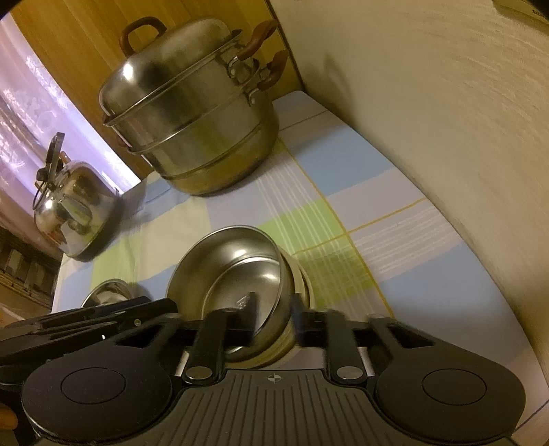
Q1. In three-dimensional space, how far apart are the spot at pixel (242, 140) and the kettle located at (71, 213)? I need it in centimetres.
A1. 38.4

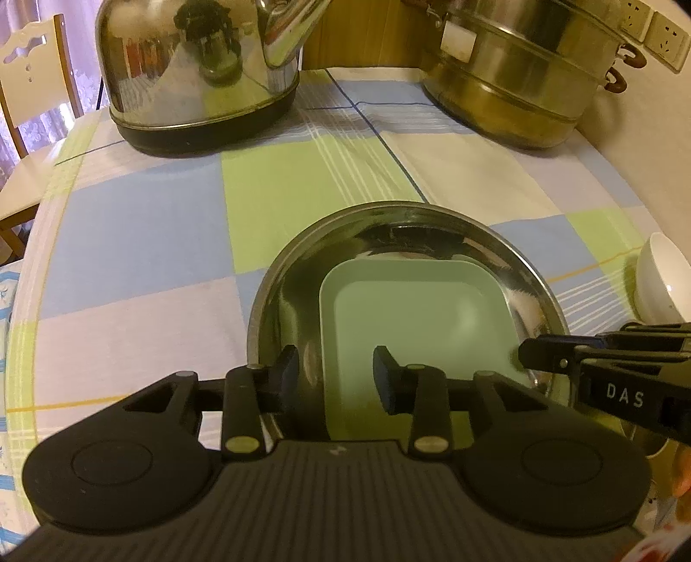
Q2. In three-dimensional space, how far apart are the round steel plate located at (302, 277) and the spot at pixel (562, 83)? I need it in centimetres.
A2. 37.1

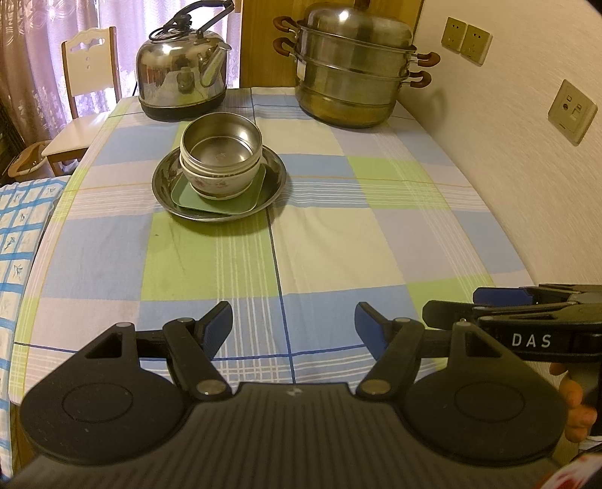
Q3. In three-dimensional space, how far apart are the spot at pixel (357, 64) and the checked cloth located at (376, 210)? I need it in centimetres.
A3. 31.1

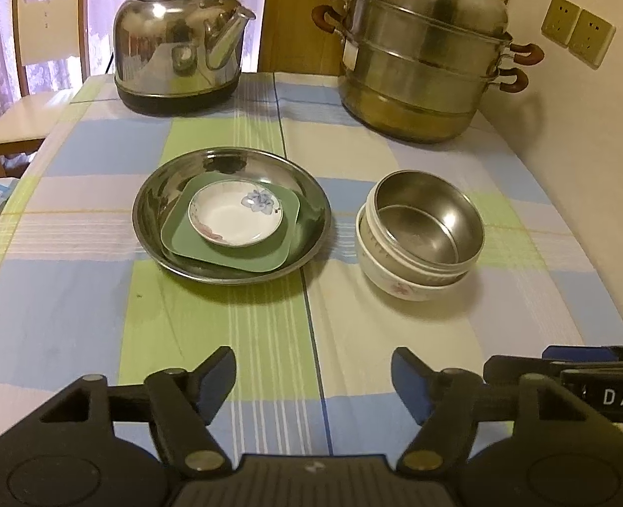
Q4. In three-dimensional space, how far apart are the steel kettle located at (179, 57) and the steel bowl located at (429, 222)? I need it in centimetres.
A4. 42.5

